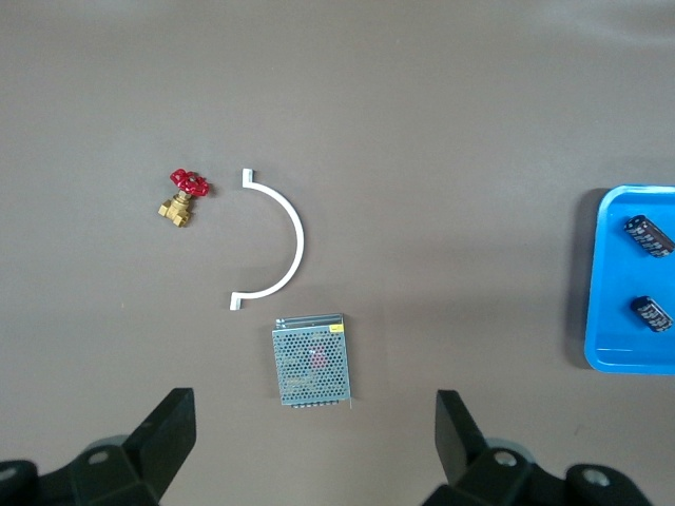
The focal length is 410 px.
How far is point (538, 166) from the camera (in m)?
0.573
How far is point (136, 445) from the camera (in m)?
0.116
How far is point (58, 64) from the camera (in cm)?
55.9
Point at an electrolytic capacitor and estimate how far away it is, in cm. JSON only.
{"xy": [640, 229], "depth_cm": 55.3}
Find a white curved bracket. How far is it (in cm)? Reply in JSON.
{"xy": [247, 174], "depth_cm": 55.3}
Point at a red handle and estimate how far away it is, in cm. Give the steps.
Pixel: (195, 185)
Opposite edges: (171, 173), (208, 191)
Span in the image = sqrt((208 - 171)^2 + (191 - 173)^2) = 41 px
Actual span ≈ 5.1 cm
Depth = focal length * actual span / span in the image = 410 * 5.1 / 41 = 51.0 cm
